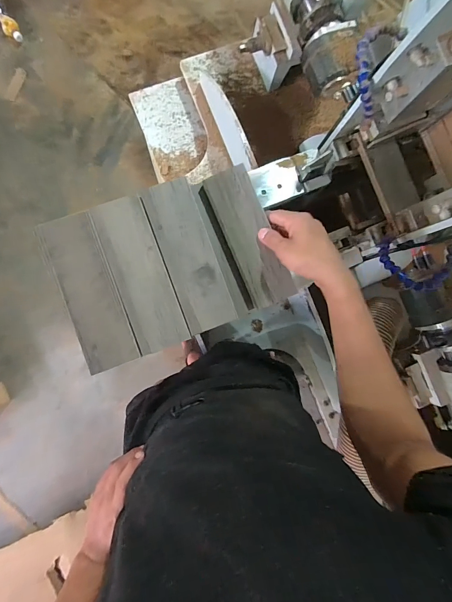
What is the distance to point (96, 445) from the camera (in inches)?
49.97

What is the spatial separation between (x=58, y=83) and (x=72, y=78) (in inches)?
2.24

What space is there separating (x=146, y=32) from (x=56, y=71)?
1.357ft

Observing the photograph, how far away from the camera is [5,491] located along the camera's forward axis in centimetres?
127.4

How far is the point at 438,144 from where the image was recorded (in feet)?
1.888

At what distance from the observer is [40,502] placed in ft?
4.180

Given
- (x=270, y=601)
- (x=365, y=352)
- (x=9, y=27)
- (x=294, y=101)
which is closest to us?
(x=270, y=601)

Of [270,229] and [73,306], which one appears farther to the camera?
[270,229]

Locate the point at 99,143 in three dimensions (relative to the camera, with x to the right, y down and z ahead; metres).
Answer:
(-0.548, -0.680, 1.372)

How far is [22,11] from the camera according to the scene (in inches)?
51.26

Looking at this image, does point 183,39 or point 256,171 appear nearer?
point 256,171

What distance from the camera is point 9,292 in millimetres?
1269

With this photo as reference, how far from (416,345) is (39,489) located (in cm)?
145.8

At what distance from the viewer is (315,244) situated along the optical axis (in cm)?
38.6

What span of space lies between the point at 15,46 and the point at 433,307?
5.760 feet

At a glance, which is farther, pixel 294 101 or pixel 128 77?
pixel 128 77

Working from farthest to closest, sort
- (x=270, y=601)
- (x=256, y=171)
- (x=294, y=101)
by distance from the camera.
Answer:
(x=294, y=101) > (x=256, y=171) > (x=270, y=601)

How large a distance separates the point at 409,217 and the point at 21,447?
5.076 feet

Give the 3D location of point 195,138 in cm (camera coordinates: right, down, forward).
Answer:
(-8.2, -43.7, 85.3)

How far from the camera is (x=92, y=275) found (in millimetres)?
403

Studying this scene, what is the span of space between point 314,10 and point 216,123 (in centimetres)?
30.9

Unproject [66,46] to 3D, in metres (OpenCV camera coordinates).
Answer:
(-0.637, -1.014, 1.261)

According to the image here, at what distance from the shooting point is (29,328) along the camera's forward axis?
1.276m
